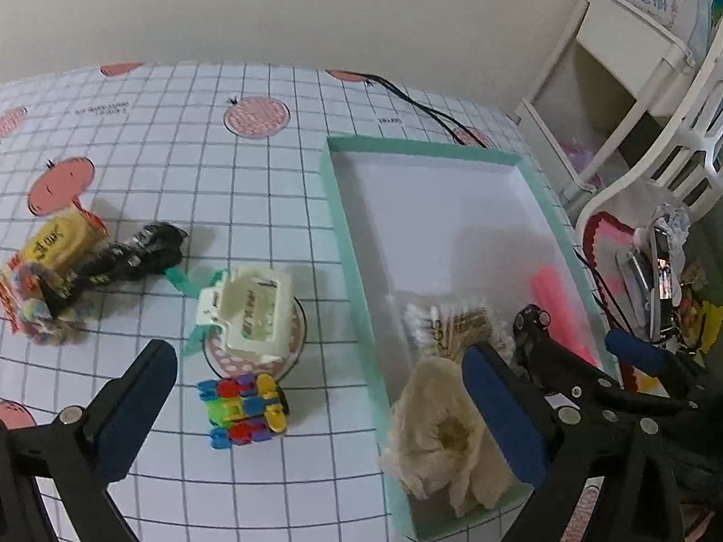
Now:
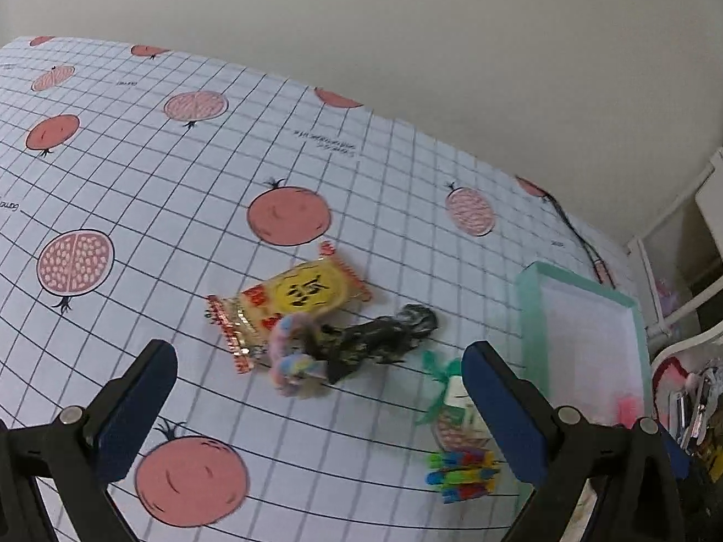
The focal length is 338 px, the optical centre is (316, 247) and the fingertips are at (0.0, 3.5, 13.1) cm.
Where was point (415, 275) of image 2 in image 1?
[176, 197]
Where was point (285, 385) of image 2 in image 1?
[36, 335]
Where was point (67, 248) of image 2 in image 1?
out of view
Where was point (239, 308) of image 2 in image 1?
[5, 277]
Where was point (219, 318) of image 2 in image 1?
[0, 293]
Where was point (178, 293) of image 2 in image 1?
out of view
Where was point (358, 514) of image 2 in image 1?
[143, 467]
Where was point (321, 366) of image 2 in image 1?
[44, 305]
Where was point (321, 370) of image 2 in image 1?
[45, 310]
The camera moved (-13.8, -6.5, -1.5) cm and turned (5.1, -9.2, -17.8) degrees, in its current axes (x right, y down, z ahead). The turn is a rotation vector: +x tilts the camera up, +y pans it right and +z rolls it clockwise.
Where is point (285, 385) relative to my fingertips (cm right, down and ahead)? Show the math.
In image 1: (36, 335)
Lens distortion: too large to triangulate
Depth ≈ 18.3 cm
Right of the camera ≈ -1.8 cm
Down from the camera ≈ 8.0 cm
Offset = (right, down, depth) - fingertips = (-1.8, 8.0, 18.3) - (0.0, 3.5, 13.1) = (-1.8, 4.5, 5.2) cm
Would closing now pinch that exact spot? no
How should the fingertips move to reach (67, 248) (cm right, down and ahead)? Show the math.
In image 1: out of view, so can't triangulate
Depth ≈ 21.5 cm
Right of the camera ≈ -19.8 cm
Down from the camera ≈ 0.1 cm
Offset = (right, down, depth) - fingertips = (-19.8, 0.1, 21.5) - (0.0, 3.5, 13.1) = (-19.8, -3.4, 8.4) cm
Would closing now pinch that exact spot? no
